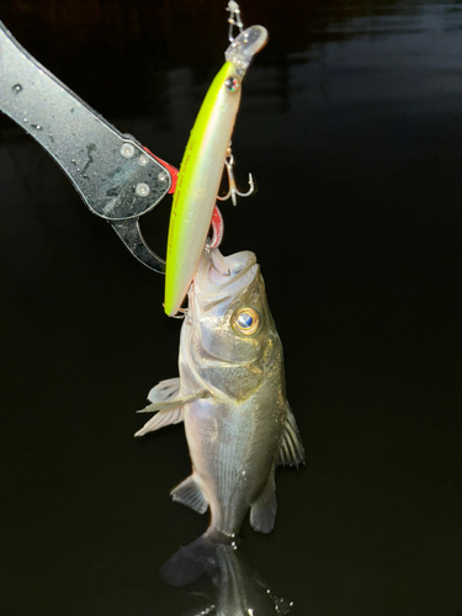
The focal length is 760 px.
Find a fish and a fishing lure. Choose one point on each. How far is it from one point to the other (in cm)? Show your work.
Fish: at (229, 399), depth: about 42.0 cm
Fishing lure: at (206, 165), depth: about 33.8 cm
Difference in the image plane: about 11.4 cm
Depth difference = 42.0 - 33.8 = 8.2 cm
Total distance = sqrt(difference in the image plane^2 + depth difference^2) = sqrt(11.4^2 + 8.2^2) = 14.0 cm
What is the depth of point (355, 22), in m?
0.547
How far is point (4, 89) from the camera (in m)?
0.369
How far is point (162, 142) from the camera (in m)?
0.514
